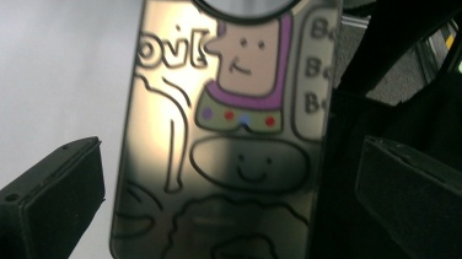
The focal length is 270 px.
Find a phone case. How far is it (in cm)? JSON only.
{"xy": [231, 87], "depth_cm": 10.3}
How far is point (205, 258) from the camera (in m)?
0.103
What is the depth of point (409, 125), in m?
0.272
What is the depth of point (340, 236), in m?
0.222
